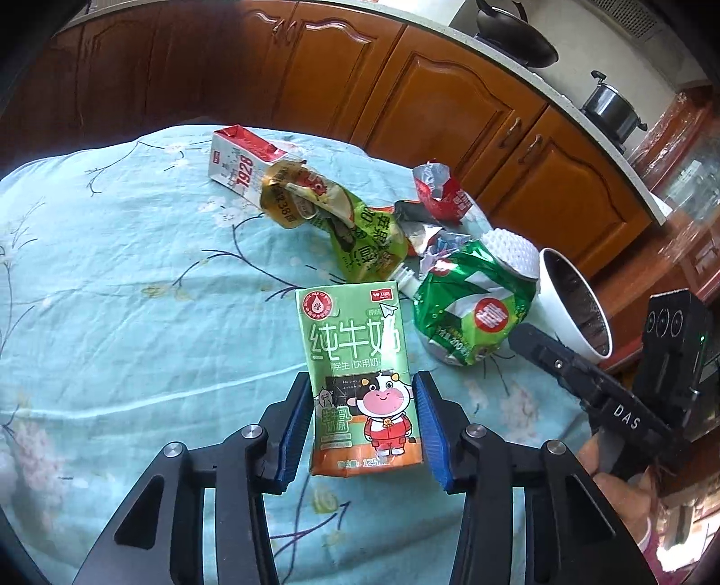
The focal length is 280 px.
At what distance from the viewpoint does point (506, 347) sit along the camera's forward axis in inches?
9.73

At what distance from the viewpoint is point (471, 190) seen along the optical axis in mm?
768

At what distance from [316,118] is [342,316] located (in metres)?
0.999

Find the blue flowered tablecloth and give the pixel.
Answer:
(113, 315)

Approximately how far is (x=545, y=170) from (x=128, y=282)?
2.934 ft

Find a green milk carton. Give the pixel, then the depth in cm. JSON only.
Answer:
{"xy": [356, 369], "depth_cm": 10.7}

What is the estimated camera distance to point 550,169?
59.2 cm

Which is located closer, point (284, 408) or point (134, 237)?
point (284, 408)

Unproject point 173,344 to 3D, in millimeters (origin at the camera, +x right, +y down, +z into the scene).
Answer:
(-118, 25, 140)

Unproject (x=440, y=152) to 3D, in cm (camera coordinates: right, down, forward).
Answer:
(22.9, -46.0, 74.1)

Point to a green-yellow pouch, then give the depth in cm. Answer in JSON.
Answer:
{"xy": [356, 234], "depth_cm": 20.5}

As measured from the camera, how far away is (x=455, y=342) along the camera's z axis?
18.9 centimetres

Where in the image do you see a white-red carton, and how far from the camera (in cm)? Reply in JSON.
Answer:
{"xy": [239, 162], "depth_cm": 20.2}

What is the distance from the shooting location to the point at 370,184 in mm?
311

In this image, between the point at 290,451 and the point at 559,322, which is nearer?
the point at 290,451

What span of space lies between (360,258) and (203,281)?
0.389 ft

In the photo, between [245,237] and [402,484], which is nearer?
[402,484]

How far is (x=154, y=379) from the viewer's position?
0.126 meters

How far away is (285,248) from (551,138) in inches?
30.39

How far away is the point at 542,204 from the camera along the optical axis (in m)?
0.670

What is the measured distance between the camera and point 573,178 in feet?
1.855
